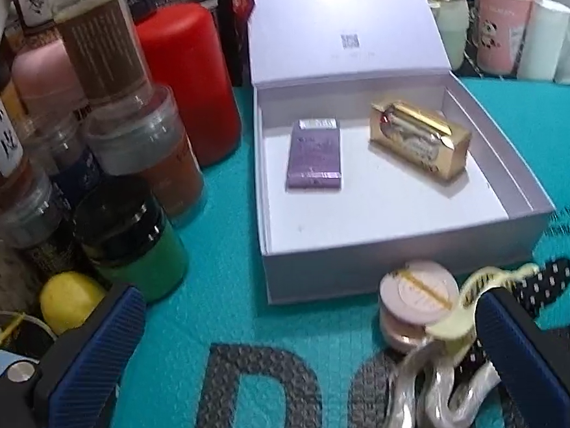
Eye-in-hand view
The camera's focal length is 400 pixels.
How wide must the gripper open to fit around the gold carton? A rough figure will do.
5cm.
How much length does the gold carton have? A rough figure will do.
11cm.
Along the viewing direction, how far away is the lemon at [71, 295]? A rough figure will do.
24cm.
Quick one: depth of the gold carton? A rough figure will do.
36cm.
